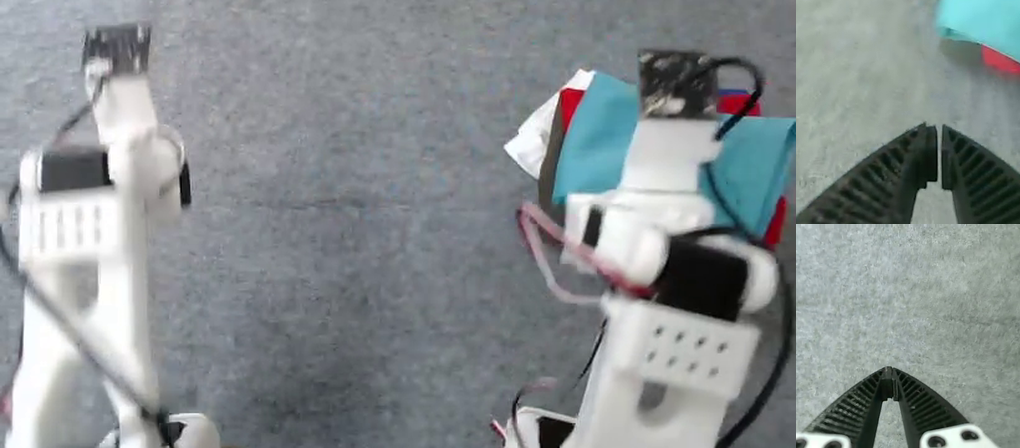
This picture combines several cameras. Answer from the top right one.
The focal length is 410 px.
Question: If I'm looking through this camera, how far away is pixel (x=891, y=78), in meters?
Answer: 0.276 meters.

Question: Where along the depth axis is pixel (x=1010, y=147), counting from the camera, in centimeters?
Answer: Around 27.1 centimeters.

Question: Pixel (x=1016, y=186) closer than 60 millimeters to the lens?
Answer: No.

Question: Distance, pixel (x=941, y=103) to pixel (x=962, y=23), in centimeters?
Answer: They're about 9.4 centimeters apart.

